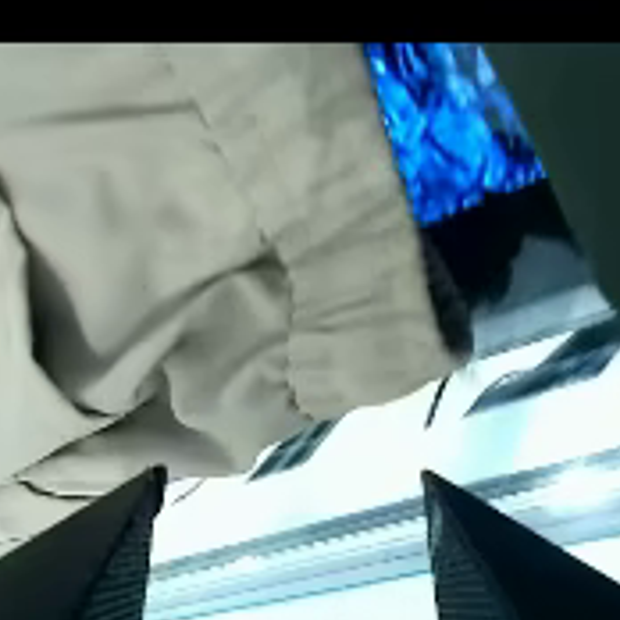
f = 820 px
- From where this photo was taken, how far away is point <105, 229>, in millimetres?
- Around 256 mm.
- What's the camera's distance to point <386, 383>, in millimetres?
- Roughly 216 mm from the viewpoint.
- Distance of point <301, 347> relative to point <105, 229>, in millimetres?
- That's roughly 77 mm.
